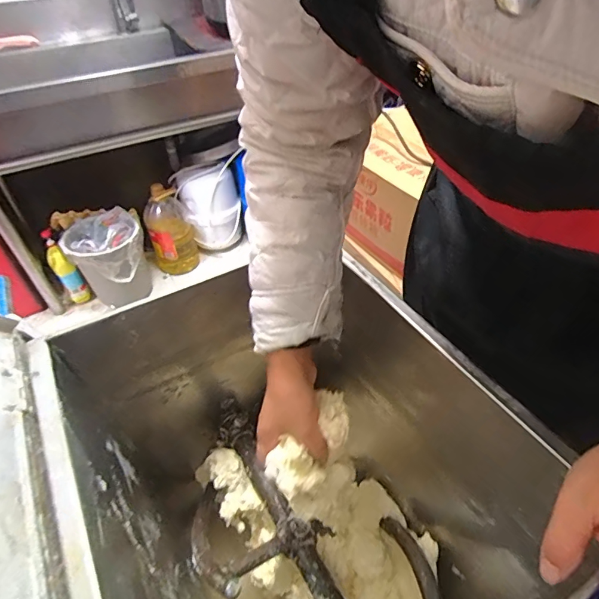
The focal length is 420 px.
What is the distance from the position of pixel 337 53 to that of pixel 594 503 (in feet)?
1.03

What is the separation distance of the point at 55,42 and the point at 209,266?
954mm

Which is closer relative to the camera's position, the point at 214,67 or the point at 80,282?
the point at 214,67

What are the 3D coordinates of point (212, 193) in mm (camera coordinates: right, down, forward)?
(-344, -419, 1689)

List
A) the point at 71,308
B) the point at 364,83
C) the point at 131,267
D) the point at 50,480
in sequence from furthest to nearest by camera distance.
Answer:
the point at 71,308, the point at 131,267, the point at 50,480, the point at 364,83

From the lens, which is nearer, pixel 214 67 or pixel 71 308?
pixel 214 67

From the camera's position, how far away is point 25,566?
25.7cm

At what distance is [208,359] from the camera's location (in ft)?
1.86

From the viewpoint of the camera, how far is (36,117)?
1.22m

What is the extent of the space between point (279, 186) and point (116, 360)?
0.27 meters

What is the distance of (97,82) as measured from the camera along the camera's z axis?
1.17 metres

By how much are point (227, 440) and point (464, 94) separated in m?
0.58

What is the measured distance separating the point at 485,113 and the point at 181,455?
2.091ft

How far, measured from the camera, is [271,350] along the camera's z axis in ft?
1.29

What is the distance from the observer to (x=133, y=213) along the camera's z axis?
161.7 cm

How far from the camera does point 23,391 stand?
0.36 metres

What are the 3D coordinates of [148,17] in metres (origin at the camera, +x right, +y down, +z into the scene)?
(-0.554, -1.037, 1.589)

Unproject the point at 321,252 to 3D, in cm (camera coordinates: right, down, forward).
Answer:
(2.0, -4.2, 38.1)

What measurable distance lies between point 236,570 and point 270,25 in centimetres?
52.1

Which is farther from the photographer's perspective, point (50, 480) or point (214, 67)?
point (214, 67)

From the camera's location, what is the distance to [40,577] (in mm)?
256

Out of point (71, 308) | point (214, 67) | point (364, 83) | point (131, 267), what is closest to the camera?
point (364, 83)

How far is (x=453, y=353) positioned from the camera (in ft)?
1.26
